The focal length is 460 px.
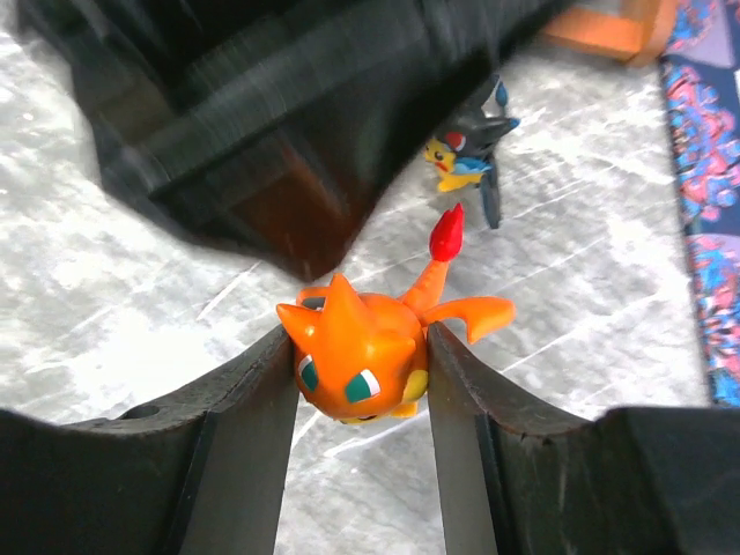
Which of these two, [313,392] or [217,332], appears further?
[217,332]

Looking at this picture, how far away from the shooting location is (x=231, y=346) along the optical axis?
23.5cm

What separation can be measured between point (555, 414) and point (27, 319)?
259 millimetres

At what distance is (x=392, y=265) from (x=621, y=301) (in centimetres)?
13.3

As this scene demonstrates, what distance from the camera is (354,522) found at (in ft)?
0.732

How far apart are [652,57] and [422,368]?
25.5 centimetres

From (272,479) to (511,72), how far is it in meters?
0.271

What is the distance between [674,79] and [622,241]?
0.112 meters

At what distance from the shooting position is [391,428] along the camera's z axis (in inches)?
9.19

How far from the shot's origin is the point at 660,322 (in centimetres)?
25.8

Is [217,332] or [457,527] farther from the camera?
[217,332]

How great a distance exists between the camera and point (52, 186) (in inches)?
9.59

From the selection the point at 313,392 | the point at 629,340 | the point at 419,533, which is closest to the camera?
the point at 313,392

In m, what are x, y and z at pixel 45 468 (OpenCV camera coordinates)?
(-0.030, 0.018, 0.041)

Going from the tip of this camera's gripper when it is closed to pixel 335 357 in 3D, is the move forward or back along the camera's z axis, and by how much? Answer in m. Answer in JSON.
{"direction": "back", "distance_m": 0.033}

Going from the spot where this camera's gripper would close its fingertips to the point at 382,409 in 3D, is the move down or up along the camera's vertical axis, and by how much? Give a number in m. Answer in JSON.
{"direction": "down", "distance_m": 0.018}

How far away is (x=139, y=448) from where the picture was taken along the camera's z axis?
0.050 meters

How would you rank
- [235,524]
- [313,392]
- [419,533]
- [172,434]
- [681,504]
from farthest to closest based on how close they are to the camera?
[419,533]
[313,392]
[235,524]
[172,434]
[681,504]

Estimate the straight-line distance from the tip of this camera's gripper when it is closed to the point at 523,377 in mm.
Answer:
132

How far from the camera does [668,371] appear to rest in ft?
0.828

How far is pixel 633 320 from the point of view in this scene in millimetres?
256

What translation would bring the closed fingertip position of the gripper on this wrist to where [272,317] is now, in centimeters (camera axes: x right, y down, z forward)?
(-5.1, 0.4, 9.1)

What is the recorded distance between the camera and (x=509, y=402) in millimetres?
81

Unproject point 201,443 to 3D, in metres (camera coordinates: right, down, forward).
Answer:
(-0.026, 0.025, 0.066)

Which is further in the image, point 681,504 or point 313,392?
point 313,392

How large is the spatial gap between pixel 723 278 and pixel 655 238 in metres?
0.042

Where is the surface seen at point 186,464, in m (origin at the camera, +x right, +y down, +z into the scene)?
(-0.026, 0.026, 0.062)
